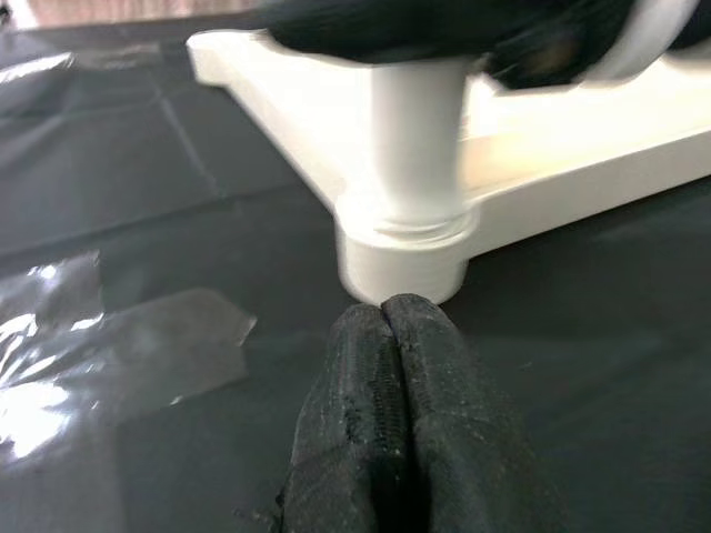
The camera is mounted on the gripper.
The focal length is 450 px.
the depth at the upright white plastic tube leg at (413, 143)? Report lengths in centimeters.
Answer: Looks like 14.3 cm.
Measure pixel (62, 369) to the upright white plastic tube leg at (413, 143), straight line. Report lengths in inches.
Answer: ~5.8 in
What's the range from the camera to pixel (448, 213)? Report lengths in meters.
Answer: 0.163 m from the camera.
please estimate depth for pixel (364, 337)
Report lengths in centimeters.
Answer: 7.7 cm, roughly.
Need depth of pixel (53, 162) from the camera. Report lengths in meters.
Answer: It's about 0.279 m away.
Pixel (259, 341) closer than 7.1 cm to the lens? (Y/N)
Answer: N
